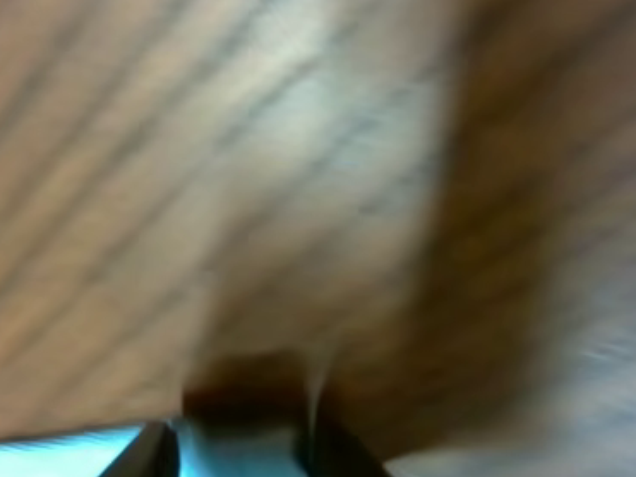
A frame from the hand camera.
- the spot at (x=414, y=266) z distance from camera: 8.5 cm
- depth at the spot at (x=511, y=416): 8.9 cm
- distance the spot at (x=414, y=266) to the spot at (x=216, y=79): 4.0 cm
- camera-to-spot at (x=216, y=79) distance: 8.1 cm
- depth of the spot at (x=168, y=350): 9.7 cm
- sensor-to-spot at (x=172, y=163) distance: 8.6 cm
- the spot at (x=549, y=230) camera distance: 8.0 cm
